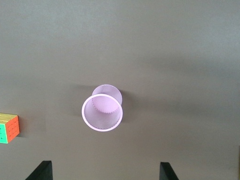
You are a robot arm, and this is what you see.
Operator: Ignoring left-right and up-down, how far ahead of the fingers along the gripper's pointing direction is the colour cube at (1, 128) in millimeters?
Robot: 304 millimetres
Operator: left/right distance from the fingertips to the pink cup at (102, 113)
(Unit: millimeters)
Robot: Left by 30 millimetres
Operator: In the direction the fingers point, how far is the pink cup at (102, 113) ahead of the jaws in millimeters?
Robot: 330 millimetres
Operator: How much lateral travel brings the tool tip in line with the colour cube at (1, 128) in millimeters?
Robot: Left by 291 millimetres
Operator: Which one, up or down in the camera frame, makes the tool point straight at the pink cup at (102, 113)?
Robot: Up
